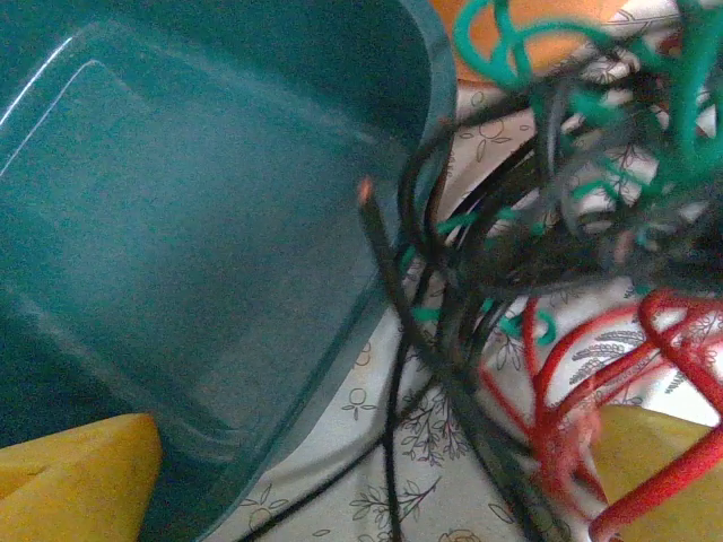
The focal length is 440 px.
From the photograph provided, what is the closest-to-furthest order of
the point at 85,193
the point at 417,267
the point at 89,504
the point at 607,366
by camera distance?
the point at 89,504, the point at 607,366, the point at 417,267, the point at 85,193

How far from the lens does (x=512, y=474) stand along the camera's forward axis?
0.414ft

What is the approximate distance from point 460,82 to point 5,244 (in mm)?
215

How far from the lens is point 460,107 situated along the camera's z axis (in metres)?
0.166

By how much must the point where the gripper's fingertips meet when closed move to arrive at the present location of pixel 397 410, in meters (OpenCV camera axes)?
(0.008, 0.011, 0.049)

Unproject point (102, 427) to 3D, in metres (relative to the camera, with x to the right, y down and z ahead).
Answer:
(-0.051, 0.030, 0.084)

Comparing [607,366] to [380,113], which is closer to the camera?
[607,366]

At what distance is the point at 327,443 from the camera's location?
145 millimetres

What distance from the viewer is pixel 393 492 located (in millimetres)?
136

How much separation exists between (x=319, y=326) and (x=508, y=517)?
8.3 cm

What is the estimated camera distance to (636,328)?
133 millimetres

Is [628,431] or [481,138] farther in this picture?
[481,138]

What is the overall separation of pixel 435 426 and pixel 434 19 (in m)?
0.114

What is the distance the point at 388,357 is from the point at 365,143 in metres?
0.080

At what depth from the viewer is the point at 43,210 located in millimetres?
201

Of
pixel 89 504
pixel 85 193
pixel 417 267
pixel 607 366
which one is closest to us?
pixel 89 504

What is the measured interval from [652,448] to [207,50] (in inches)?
8.21

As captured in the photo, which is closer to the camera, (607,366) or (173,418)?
(607,366)

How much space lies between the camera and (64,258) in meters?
0.190

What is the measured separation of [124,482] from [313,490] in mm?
73

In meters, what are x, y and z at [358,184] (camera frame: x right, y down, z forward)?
(-0.003, -0.033, 0.165)

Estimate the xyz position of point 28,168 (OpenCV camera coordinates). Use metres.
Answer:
(-0.163, -0.050, 0.210)

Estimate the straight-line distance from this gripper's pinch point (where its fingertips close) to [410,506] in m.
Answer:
0.057

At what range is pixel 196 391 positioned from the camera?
158mm

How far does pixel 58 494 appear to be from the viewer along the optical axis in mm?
66

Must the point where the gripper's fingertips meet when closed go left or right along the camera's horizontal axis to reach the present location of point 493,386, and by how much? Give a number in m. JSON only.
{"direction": "right", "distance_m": 0.038}

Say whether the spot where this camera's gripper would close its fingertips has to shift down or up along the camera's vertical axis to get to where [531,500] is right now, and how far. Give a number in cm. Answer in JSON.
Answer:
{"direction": "down", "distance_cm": 3.2}
